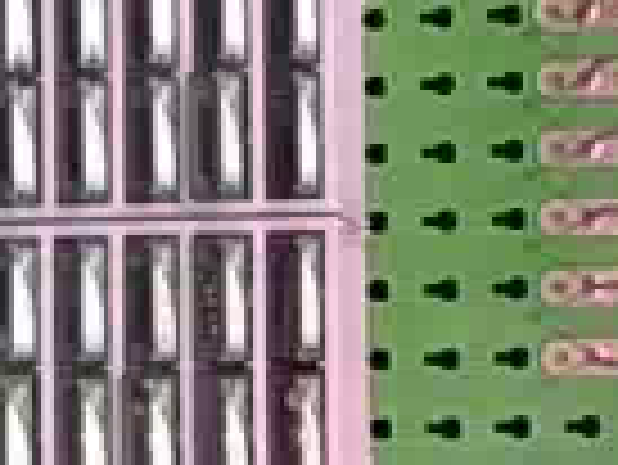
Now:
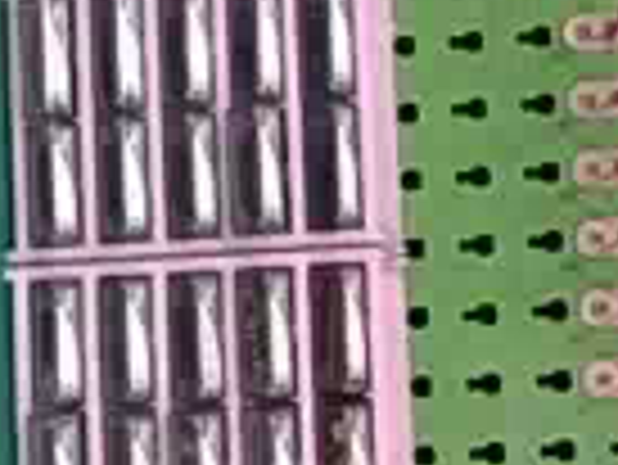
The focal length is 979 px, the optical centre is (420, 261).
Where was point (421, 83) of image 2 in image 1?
[390, 57]
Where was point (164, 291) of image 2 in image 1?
[121, 254]
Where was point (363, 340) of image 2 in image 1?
[318, 309]
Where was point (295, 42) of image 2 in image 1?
[260, 8]
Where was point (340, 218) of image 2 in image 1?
[300, 187]
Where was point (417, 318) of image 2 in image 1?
[377, 291]
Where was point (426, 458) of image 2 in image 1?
[382, 431]
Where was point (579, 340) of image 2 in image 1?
[538, 319]
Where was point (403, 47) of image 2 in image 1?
[373, 20]
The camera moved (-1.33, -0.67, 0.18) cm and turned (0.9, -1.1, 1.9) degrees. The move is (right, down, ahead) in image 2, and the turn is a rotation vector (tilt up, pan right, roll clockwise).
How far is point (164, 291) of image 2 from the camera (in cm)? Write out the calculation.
In image 1: (121, 254)
Lens distortion: small
Corrected for the turn = (121, 254) rotated by (-0.9, 1.1, -1.9) degrees = (142, 279)
Disparity in x = 142 - 164 = -22 px
Pixels from centre = 142 - 420 = -278 px
Depth = (focal length * move right - pixels from centre * move ahead) / disparity = (979 * (-1.33) - (-278) * 0.18) / (-22) = (-1302.07 - (-50.04)) / (-22) = -1252.03 / (-22) = 56.9 cm
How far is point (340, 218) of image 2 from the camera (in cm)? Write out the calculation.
In image 1: (300, 187)
Lens distortion: small
Corrected for the turn = (300, 187) rotated by (-0.9, 1.1, -1.9) degrees = (317, 206)
Disparity in x = 317 - 340 = -23 px
Pixels from centre = 317 - 420 = -103 px
Depth = (focal length * move right - pixels from centre * move ahead) / disparity = (979 * (-1.33) - (-103) * 0.18) / (-23) = (-1302.07 - (-18.54)) / (-23) = -1283.53 / (-23) = 55.8 cm
